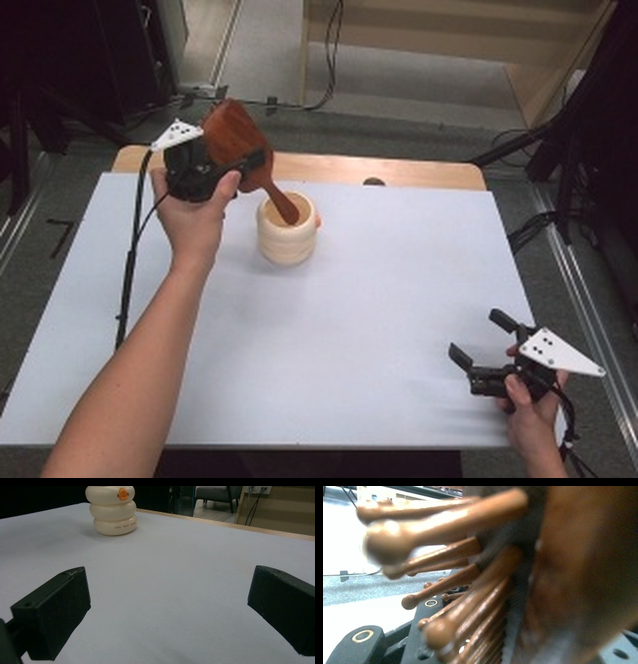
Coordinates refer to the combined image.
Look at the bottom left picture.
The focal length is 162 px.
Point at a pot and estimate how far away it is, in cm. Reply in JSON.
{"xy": [113, 516], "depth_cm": 33.7}
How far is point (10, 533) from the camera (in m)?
0.40
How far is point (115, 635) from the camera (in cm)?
15.8
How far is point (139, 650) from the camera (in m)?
0.14
